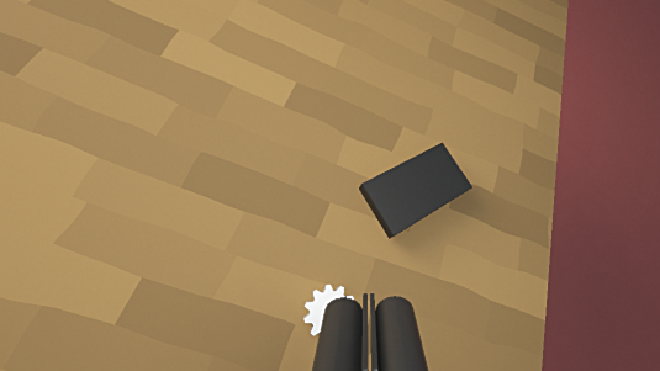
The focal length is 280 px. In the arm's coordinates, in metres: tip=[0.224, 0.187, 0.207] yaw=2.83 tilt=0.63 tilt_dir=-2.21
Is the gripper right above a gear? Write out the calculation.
Gear: pixel (320, 306)
Where the gripper would land if it went straight down: (320, 294)
Gap right in the image ≈ 0.000 m
Gap up in the image ≈ -0.010 m
Image right, in the arm's axes = (cos(yaw), sin(yaw)) = (cos(2.83), sin(2.83)) = (-0.952, 0.307)
Image up, in the arm's axes = (-sin(yaw), cos(yaw)) = (-0.307, -0.952)
Move = gap right * image right + gap up * image up = 0.000 * (-0.952, 0.307) + (-0.010) * (-0.307, -0.952) = (0.003, 0.010) m
Target = tip + move = (0.224, 0.187) + (0.003, 0.010) = (0.227, 0.197) m
Length of the move = sqrt(0.003^2 + 0.010^2) = 0.010 m
Lined up (within 0.02 m)? 0.010 < 0.02, so yes
